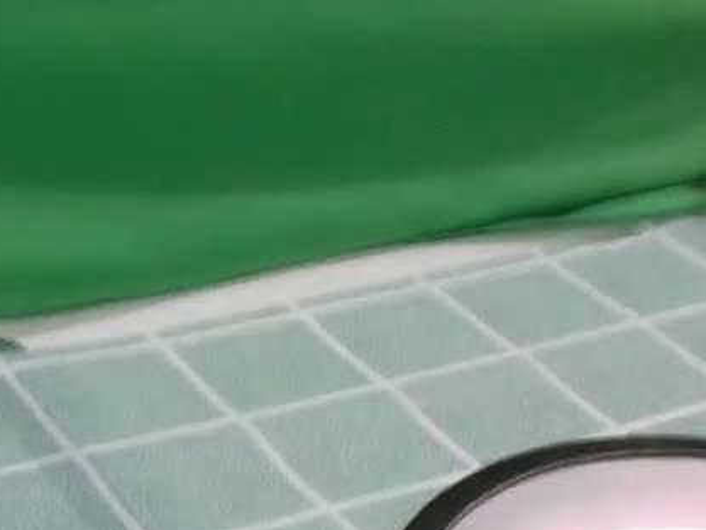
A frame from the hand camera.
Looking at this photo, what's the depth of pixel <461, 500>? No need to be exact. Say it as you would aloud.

thirty-three centimetres

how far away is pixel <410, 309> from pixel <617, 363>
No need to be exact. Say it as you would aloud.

six centimetres

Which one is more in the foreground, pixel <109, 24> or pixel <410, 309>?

pixel <109, 24>

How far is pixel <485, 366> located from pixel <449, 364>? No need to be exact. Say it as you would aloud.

one centimetre

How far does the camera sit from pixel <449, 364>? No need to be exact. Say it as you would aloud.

forty-three centimetres

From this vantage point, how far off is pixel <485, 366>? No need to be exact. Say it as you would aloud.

forty-three centimetres

